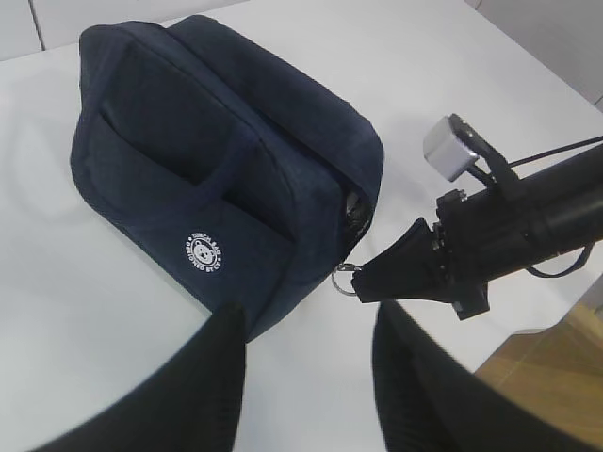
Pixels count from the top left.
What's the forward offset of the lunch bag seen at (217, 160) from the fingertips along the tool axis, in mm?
Close to 191 millimetres.

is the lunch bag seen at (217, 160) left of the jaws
Yes

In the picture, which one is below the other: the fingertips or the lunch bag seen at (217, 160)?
The fingertips appear below the lunch bag seen at (217, 160) in the picture.

